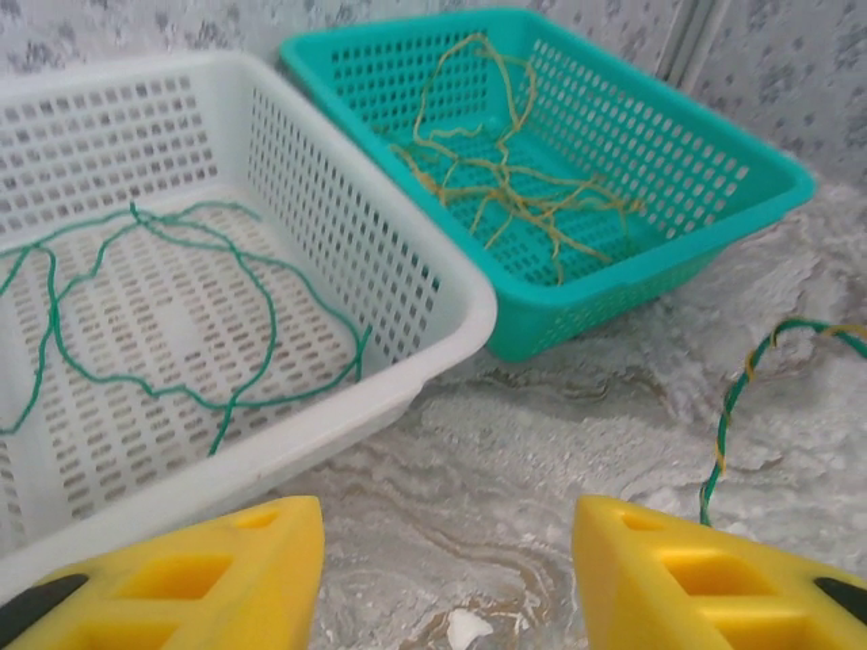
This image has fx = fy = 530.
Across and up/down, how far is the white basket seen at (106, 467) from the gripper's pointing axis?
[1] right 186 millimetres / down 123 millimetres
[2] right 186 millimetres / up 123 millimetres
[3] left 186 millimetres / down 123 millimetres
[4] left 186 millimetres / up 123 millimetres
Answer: [3]
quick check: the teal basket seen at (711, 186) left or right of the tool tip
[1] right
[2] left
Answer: [1]
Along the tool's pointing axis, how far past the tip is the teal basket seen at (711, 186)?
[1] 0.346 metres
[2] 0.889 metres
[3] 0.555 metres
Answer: [1]
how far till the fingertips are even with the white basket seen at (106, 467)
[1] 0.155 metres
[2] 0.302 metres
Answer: [1]
